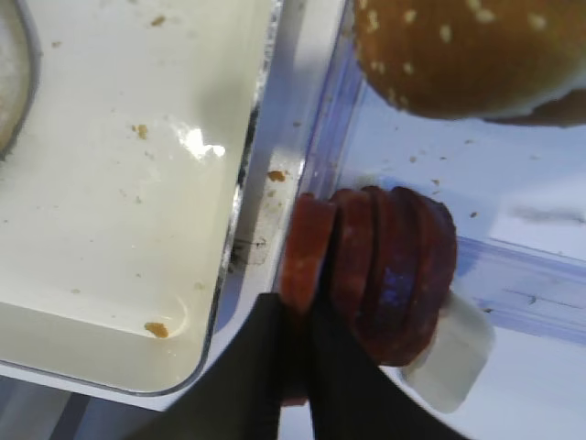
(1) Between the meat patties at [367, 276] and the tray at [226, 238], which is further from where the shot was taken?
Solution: tray
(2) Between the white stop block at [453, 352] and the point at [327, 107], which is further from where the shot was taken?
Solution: point at [327, 107]
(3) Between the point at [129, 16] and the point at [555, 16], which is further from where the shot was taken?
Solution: point at [129, 16]
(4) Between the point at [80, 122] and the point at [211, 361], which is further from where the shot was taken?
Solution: point at [80, 122]
